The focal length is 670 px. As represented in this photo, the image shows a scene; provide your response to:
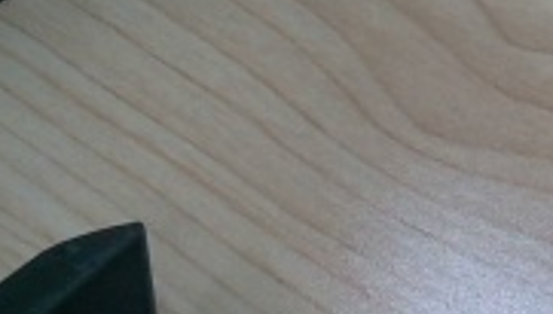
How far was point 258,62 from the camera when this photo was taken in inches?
4.97

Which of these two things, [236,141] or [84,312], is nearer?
[84,312]

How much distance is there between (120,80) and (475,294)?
0.07 m

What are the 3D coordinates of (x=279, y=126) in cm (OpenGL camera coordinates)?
(0.1, 0.5, -11.8)

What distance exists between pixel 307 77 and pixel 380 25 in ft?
0.06

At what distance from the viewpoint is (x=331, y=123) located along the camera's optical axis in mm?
117

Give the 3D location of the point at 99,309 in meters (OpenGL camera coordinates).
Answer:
(-0.018, -0.017, -0.076)

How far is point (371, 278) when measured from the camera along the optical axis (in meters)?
0.10

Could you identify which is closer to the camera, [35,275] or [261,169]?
[35,275]

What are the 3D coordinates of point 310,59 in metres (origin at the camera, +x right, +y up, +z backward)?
(0.007, 0.018, -0.124)

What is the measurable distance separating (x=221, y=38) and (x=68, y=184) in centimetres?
3.8

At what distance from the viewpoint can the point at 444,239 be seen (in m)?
0.10

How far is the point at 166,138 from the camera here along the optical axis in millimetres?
122

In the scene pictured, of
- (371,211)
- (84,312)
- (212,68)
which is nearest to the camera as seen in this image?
(84,312)

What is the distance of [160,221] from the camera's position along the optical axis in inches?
4.48

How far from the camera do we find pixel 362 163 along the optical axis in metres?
0.11

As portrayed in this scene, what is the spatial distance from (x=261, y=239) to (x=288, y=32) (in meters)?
0.04

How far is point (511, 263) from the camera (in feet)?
0.32

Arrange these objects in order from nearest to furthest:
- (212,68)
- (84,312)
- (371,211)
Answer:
(84,312) → (371,211) → (212,68)

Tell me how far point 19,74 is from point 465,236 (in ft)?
0.28

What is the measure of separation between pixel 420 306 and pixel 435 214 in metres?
0.02

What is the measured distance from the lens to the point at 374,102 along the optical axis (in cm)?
11.7
